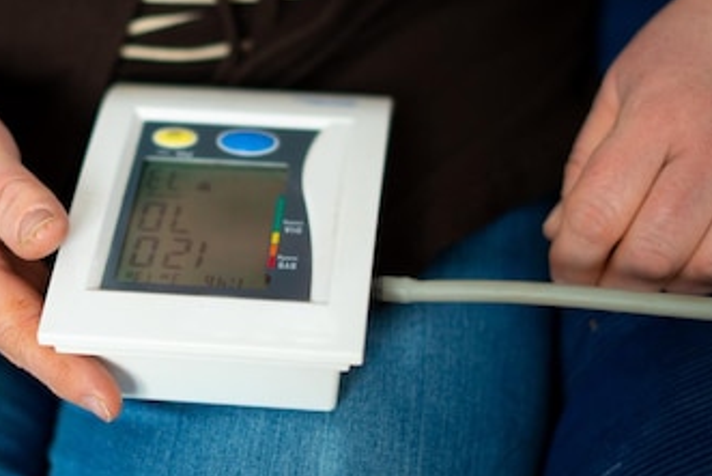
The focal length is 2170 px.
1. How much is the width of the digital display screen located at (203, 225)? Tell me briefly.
Approximately 6.1 cm.
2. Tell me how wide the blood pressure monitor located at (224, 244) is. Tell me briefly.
Probably around 12.7 cm.
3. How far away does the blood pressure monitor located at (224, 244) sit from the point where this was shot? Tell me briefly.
About 78.5 cm from the camera.
